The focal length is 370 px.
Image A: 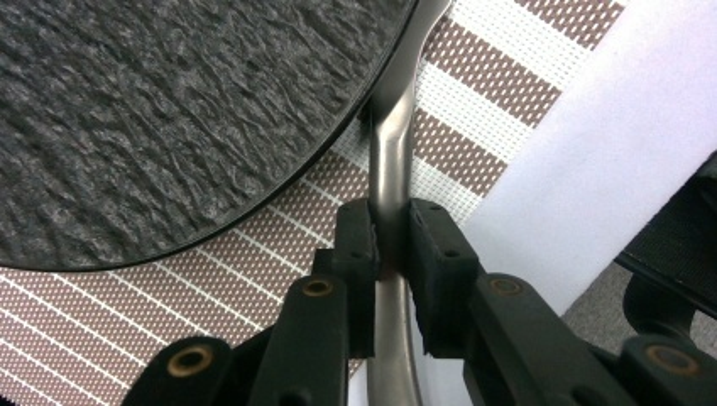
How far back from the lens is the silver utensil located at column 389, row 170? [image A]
84 millimetres
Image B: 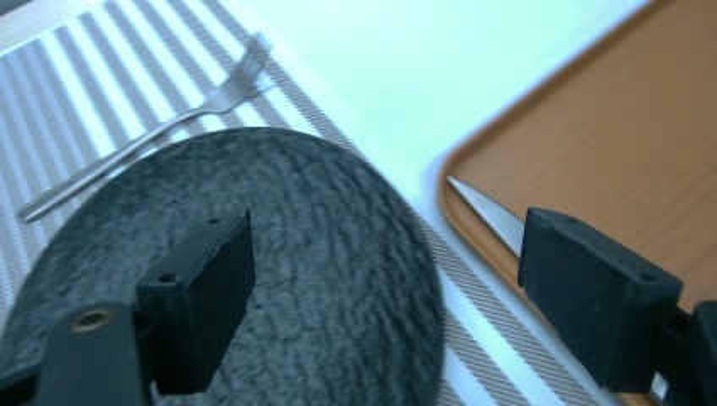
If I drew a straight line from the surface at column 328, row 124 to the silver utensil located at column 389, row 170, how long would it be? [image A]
17 millimetres
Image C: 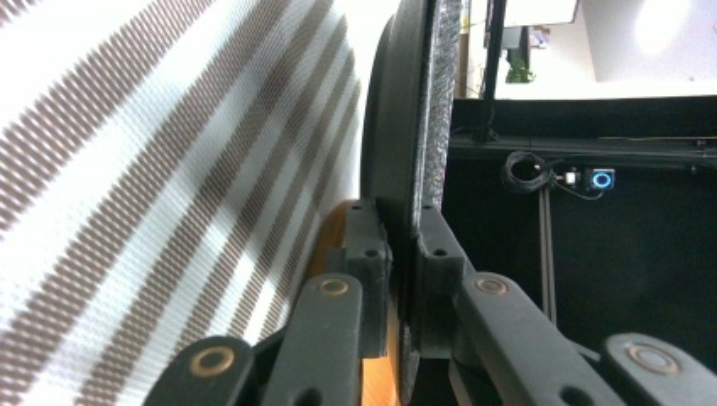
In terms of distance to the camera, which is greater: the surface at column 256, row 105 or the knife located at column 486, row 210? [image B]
the surface at column 256, row 105
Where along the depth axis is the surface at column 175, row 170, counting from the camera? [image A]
93 millimetres
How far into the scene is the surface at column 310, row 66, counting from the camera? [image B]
260 millimetres
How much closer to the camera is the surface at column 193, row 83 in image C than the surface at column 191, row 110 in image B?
144 millimetres
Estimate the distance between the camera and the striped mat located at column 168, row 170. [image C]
99 millimetres
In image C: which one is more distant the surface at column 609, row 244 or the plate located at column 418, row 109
the surface at column 609, row 244
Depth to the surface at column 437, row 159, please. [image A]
101 millimetres
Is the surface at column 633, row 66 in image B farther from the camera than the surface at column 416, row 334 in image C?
yes
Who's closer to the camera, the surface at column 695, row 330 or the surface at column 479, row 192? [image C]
the surface at column 695, row 330
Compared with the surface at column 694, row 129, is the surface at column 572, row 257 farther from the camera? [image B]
no
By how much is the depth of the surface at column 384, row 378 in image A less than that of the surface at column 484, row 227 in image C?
1363 millimetres
